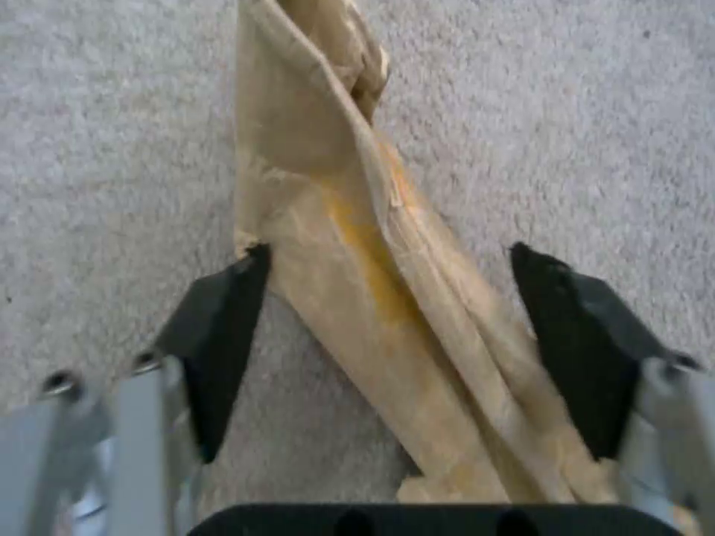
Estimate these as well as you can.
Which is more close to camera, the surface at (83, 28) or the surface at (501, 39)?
Closer: the surface at (83, 28)

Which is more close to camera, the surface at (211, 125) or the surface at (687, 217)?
Closer: the surface at (211, 125)

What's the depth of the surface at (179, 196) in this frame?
12.7 centimeters, roughly.

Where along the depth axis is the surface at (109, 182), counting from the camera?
Somewhere near 11.7 centimeters.

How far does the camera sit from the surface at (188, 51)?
The depth is 12.8 centimeters.

